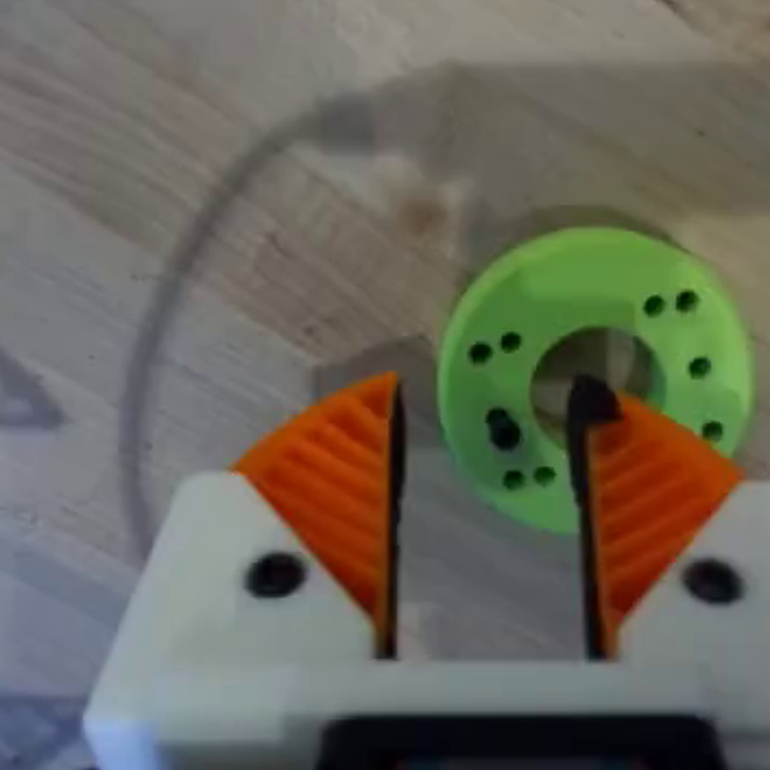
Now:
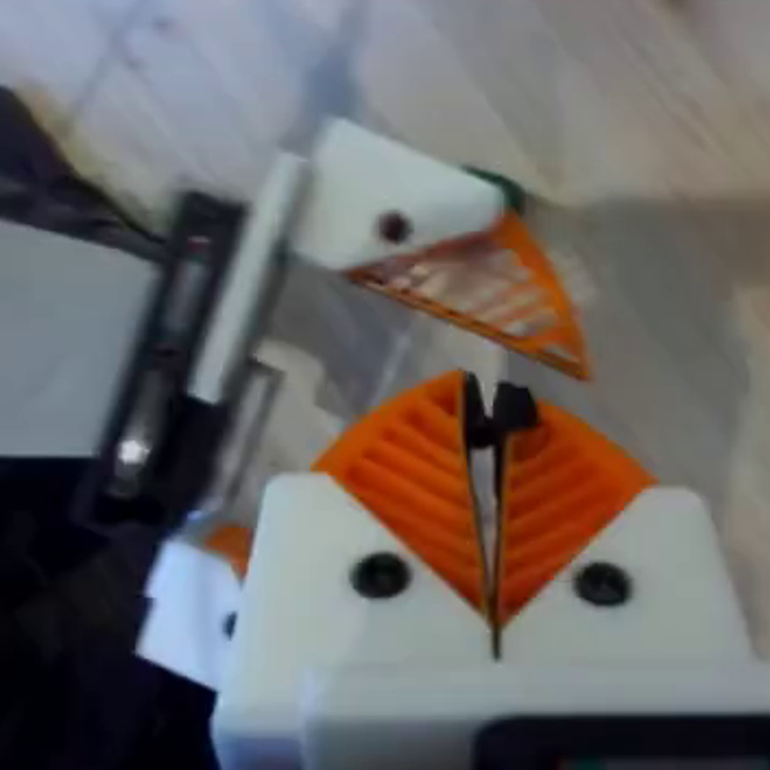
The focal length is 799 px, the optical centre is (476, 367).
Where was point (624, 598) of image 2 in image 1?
on the gripper
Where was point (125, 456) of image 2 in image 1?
out of view
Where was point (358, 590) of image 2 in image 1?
on the gripper
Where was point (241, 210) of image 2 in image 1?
out of view
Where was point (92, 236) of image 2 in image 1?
out of view
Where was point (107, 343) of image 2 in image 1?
out of view
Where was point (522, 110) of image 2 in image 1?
out of view
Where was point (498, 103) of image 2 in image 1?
out of view
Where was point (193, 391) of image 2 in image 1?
out of view
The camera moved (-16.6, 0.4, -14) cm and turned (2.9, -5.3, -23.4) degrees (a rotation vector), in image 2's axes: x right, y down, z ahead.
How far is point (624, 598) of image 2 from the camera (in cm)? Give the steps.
Match in image 1: it moves with the camera, so can't triangulate
Depth by eye: about 13.5 cm
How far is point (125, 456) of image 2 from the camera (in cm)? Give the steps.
Match in image 1: out of view, so can't triangulate
Depth by eye: about 22.0 cm
